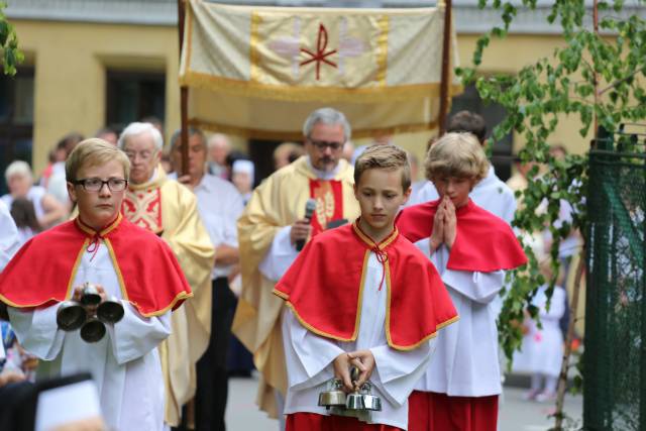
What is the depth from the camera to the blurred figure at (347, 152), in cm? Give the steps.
Edges: (351, 140), (346, 160)
Actual span across the line of sight ≈ 20.4 cm
Span in pixels = sqrt((351 - 346)^2 + (160 - 140)^2) = 21 px
Focal length ≈ 1600 px
Depth = focal length * actual span / span in pixels = 1600 * 20.4 / 21 = 1554.3 cm
